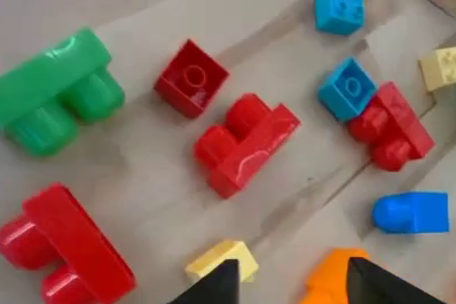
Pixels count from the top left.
For a narrow frame that holds only half the photo, right or left, which half should go in so the small yellow plastic block at (441, 65) is excluded? -> Left
Camera's-eye view: which sideways move, right or left, would risk hitting the small yellow plastic block at (441, 65)? -> Right
If the camera's far clipping plane were pulled steadily inward, which of the small yellow plastic block at (441, 65) or the red two-stud block at (52, 234) would get clipped first? -> The small yellow plastic block
For a time-of-flight sensor at the lens, would the small yellow plastic block at (441, 65) or the red two-stud block at (52, 234) return its echo later? Answer the red two-stud block at (52, 234) or the small yellow plastic block at (441, 65). -> The small yellow plastic block
